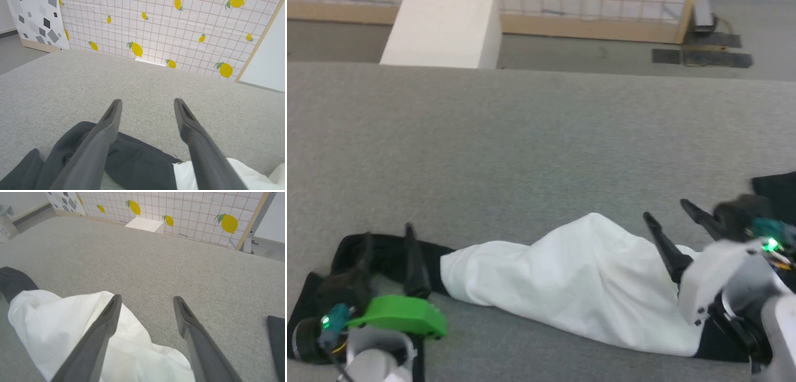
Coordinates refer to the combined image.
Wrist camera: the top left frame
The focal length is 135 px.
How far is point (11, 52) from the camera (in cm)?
110.4
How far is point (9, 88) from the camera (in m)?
0.27
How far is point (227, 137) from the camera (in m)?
0.21
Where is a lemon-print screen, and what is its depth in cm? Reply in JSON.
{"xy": [160, 27], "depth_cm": 77.7}
